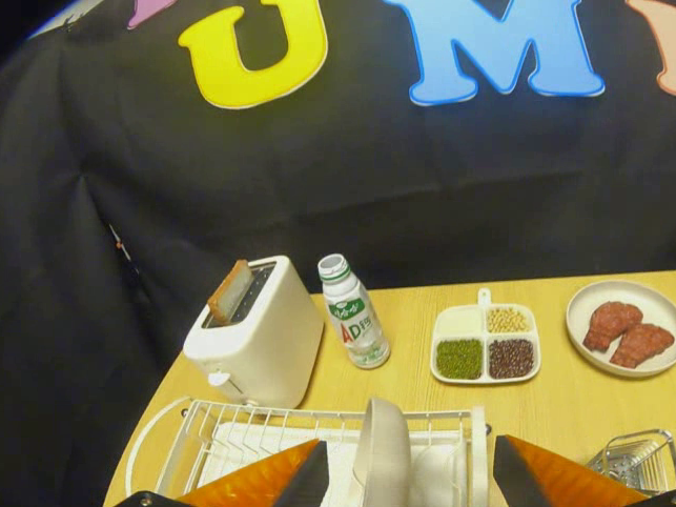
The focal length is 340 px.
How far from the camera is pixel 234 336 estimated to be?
398mm

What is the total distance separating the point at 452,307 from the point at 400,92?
16.93 inches

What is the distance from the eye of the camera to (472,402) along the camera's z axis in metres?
0.377

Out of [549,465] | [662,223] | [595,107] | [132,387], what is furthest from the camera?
[132,387]

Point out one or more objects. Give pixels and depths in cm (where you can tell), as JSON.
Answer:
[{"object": "white wire dish rack", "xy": [478, 505]}, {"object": "small bottle", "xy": [352, 312], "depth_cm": 43.4}, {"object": "wooden table", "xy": [575, 409], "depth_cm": 30.7}, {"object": "pale beige plate", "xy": [377, 489]}, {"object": "white toaster", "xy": [254, 332], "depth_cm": 40.5}, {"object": "small wire basket", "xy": [637, 461]}]

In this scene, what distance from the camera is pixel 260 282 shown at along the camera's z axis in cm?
50.6

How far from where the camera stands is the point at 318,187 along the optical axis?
0.649 m

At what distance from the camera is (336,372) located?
1.649ft

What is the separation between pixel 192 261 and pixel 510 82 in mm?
802

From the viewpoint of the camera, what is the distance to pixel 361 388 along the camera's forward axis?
461 millimetres

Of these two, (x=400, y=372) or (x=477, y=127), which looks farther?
(x=477, y=127)

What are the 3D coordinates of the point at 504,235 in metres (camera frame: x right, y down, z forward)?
(0.311, -0.049, 0.603)

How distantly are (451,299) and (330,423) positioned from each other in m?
0.328

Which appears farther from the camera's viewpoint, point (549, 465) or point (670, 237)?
point (670, 237)

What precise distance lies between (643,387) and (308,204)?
670 millimetres

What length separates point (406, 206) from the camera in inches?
24.66

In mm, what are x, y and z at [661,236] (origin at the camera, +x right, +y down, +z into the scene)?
(658, -81, 484)

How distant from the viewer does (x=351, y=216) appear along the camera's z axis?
2.175ft
